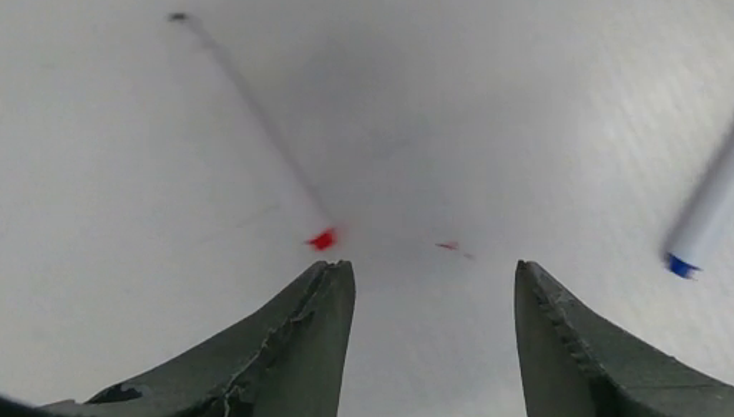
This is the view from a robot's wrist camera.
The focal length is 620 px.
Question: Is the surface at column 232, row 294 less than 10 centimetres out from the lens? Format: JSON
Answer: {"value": false}

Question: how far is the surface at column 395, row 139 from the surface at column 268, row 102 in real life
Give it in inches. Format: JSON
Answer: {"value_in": 1.6}

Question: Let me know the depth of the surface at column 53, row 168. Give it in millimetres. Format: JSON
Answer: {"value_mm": 209}

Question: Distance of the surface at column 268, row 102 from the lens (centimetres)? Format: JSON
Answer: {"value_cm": 18.7}

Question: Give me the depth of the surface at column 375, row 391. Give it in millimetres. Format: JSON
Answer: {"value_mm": 202}

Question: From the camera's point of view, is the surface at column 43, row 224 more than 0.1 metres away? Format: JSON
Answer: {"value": true}

